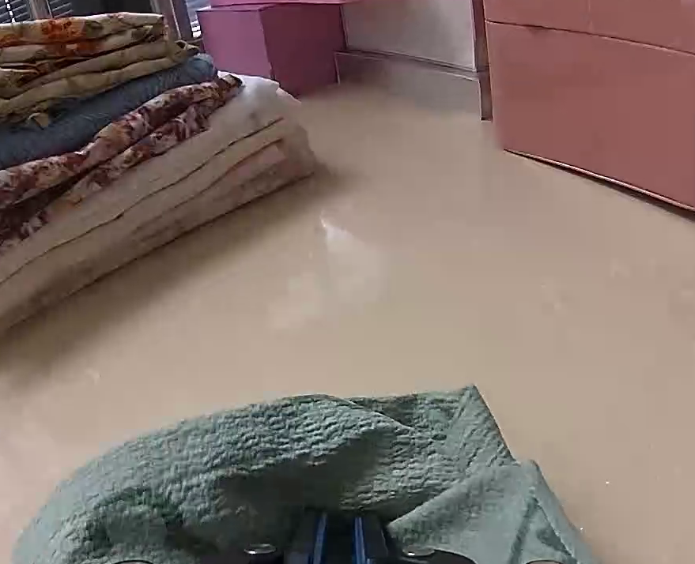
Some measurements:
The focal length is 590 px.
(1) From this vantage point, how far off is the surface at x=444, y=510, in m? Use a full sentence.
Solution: In camera coordinates, the surface at x=444, y=510 has a depth of 0.120m.
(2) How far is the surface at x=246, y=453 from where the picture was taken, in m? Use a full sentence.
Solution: The camera is separated from the surface at x=246, y=453 by 0.129m.
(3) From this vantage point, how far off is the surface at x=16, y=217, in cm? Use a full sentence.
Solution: The estimated depth of the surface at x=16, y=217 from the camera is 27.3cm.
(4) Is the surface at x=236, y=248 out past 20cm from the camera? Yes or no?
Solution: yes
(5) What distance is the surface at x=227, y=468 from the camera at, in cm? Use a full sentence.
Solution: In camera coordinates, the surface at x=227, y=468 has a depth of 12.6cm.
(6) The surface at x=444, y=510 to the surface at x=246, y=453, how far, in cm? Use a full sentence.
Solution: The Euclidean distance from the surface at x=444, y=510 to the surface at x=246, y=453 measures 4.7cm.
